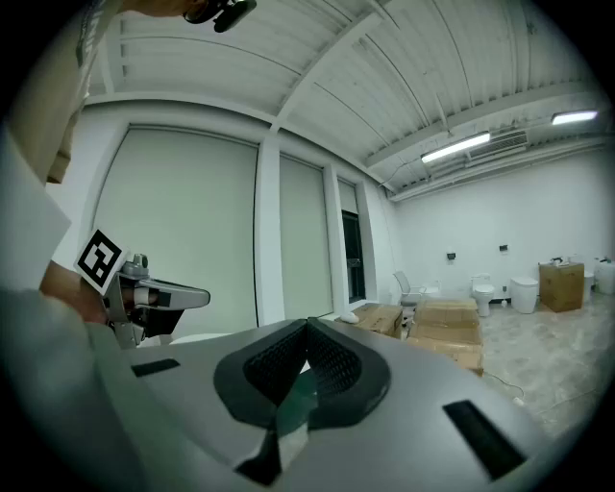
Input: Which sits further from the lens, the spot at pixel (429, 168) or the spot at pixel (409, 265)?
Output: spot at pixel (409, 265)
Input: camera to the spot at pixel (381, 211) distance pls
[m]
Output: 2.7
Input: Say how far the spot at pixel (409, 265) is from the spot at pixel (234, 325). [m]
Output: 3.6
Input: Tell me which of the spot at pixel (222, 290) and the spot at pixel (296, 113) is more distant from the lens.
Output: spot at pixel (296, 113)
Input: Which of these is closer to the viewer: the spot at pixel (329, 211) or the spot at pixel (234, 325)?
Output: spot at pixel (234, 325)
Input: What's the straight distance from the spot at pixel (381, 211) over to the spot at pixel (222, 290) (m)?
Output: 3.0
